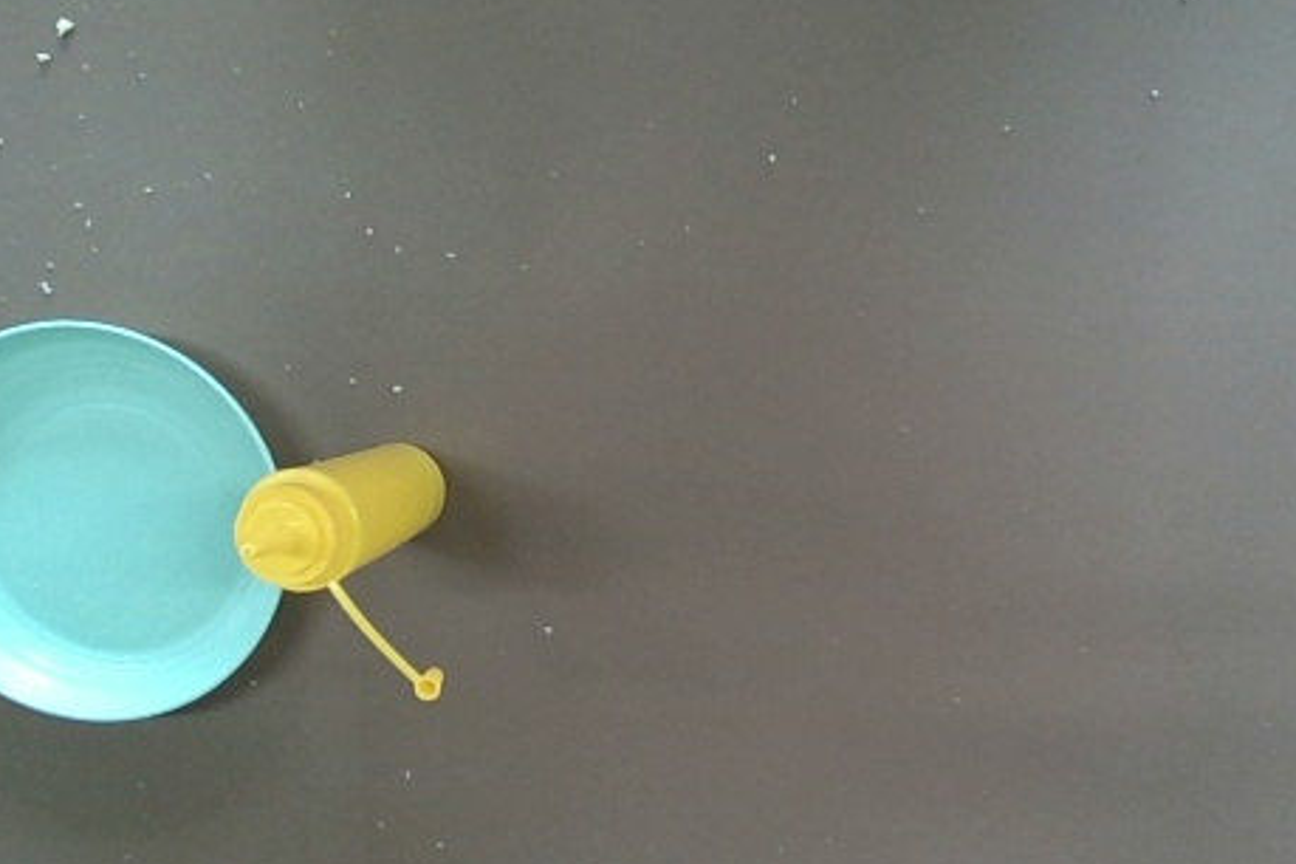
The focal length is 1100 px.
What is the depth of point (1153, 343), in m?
0.542
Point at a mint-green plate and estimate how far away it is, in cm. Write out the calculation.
Location: (69, 470)
Opposite edges: (70, 324), (87, 719)
Size in the image = sqrt((87 - 70)^2 + (719 - 324)^2) = 395 px
Physical size: about 19.6 cm
Distance = focal length * physical size / size in the image = 1100 * 19.6 / 395 = 54.6 cm
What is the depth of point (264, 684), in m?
0.569
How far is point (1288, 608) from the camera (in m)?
0.565
